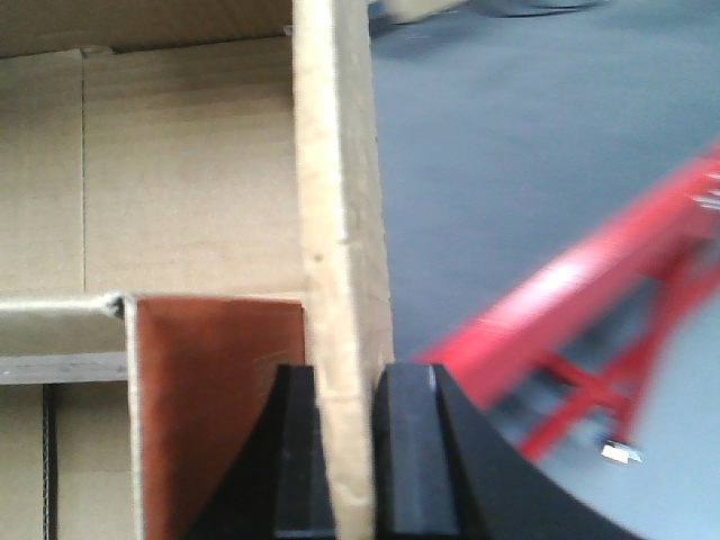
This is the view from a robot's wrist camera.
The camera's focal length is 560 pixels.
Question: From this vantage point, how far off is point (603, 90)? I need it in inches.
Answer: 36.0 in.

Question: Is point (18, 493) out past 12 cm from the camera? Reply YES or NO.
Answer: YES.

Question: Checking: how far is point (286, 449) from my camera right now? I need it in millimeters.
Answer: 84 mm.

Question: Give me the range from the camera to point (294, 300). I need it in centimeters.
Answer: 25.2 cm.

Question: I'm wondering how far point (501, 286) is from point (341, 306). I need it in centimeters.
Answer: 57.3 cm.

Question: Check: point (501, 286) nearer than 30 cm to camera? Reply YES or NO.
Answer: NO.

